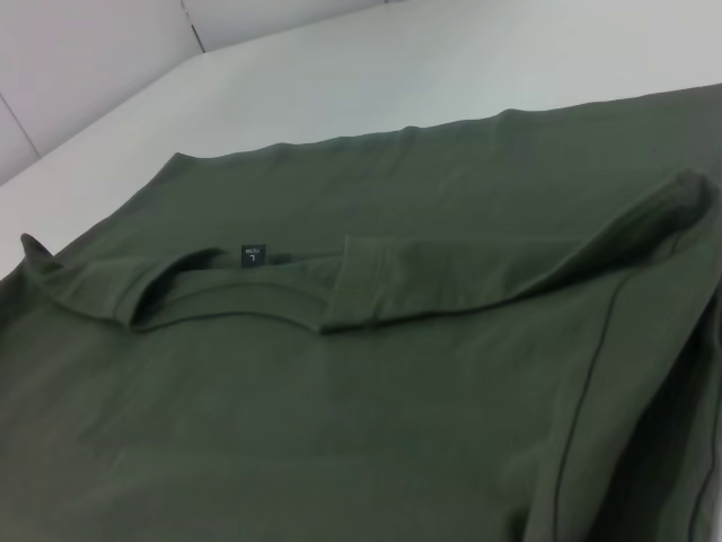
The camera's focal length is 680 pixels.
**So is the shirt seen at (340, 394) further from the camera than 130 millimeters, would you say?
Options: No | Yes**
Yes

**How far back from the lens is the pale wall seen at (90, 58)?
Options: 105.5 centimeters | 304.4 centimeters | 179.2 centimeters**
105.5 centimeters

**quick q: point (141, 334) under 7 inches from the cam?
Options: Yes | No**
No

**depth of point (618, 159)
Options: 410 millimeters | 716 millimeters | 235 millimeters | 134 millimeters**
410 millimeters

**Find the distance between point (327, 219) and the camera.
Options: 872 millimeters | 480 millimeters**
480 millimeters

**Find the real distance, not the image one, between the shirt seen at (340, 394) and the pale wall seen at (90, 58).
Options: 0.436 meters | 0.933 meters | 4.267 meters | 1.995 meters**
0.933 meters

